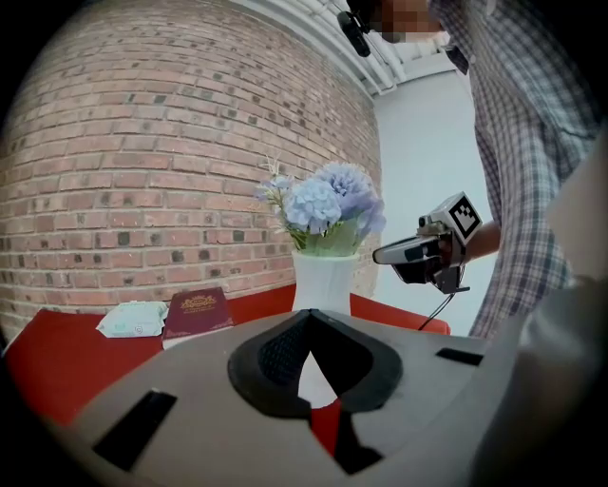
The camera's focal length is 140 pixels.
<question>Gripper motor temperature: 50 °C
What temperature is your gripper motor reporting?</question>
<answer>My gripper motor is reporting 50 °C.</answer>
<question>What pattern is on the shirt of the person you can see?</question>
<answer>A checked plaid pattern</answer>
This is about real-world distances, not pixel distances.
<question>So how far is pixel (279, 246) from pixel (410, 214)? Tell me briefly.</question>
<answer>approx 1249 millimetres</answer>
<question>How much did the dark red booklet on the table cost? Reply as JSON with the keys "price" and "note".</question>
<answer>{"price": null, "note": "The price can't be told from the photo."}</answer>
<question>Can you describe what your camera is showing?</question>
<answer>Beyond my gripper, a white vase of blue and purple flowers stands on a red surface with a dark red booklet and a pale packet, in front of a brick wall, while a person in a checked shirt holds a gripper device on the right.</answer>
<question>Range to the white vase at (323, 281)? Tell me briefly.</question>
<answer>Roughly 138 millimetres from the viewpoint.</answer>
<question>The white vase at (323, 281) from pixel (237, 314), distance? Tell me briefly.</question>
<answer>Looks like 381 millimetres.</answer>
